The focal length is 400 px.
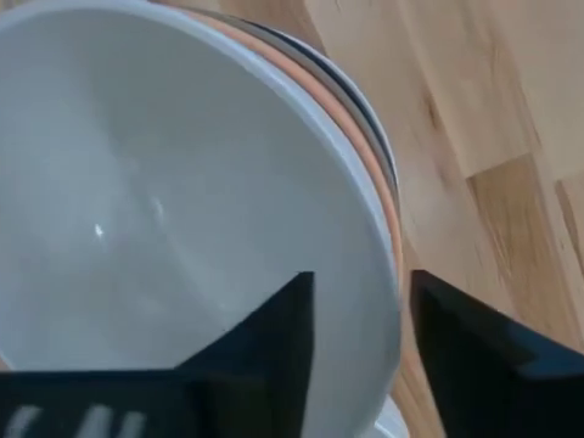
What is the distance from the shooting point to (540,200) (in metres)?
0.216

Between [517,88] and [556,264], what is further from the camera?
[556,264]

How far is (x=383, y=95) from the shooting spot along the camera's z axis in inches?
8.63

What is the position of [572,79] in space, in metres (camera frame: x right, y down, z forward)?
(0.146, -0.073, 0.192)

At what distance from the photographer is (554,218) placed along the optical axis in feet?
0.714

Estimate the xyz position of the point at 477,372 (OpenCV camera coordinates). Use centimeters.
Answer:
(3.2, 2.7, 6.5)

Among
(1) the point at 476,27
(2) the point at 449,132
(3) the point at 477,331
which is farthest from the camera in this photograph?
(2) the point at 449,132

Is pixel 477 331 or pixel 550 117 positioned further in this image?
pixel 550 117

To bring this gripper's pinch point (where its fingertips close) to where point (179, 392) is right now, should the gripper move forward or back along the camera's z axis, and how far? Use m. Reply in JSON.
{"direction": "back", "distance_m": 0.071}

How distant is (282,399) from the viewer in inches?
2.62

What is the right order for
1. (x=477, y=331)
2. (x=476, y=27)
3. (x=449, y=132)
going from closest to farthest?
1. (x=477, y=331)
2. (x=476, y=27)
3. (x=449, y=132)

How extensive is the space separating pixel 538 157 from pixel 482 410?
192 mm

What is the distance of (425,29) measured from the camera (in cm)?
20.2

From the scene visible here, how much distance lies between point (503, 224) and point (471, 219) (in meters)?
0.019

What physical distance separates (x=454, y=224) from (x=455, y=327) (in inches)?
6.92

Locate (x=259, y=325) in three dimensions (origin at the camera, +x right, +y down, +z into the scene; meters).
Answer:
(-0.006, 0.020, 0.074)

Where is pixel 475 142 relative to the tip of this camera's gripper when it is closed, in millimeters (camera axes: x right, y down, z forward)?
(83, -62, 108)

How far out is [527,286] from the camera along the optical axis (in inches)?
9.28

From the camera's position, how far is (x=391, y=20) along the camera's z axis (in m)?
0.205

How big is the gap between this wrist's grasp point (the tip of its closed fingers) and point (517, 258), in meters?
0.171

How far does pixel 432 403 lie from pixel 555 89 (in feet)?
0.744

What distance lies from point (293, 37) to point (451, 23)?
85 mm

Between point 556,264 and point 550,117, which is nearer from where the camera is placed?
point 550,117

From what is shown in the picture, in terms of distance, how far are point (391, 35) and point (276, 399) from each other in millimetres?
201

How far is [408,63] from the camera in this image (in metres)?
0.210

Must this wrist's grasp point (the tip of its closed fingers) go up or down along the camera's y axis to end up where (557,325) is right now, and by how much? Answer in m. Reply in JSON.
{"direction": "down", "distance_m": 0.051}

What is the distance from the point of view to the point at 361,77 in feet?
0.717
